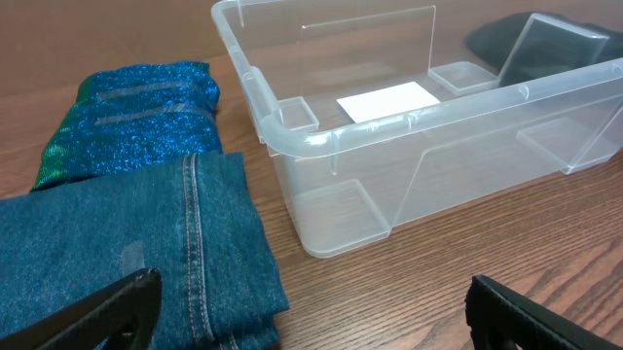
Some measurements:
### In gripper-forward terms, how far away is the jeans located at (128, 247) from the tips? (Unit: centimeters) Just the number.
9.3

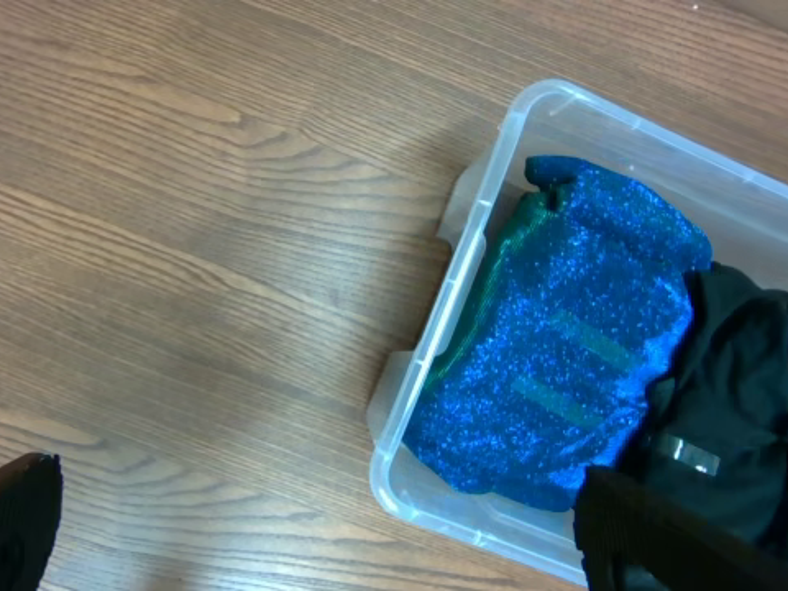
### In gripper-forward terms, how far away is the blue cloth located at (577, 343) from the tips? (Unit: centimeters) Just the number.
21.1

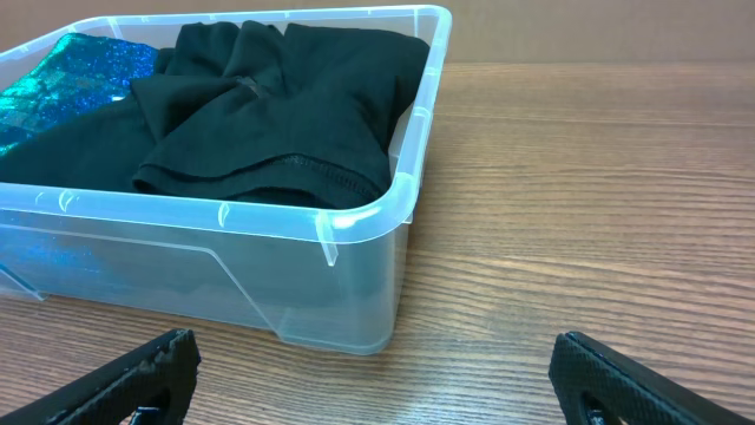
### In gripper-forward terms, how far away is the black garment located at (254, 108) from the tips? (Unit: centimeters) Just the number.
13.4

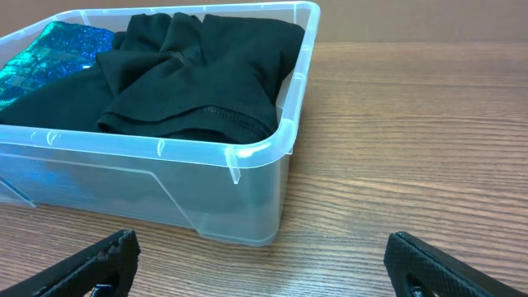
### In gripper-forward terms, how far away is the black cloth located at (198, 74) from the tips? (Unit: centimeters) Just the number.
12.8

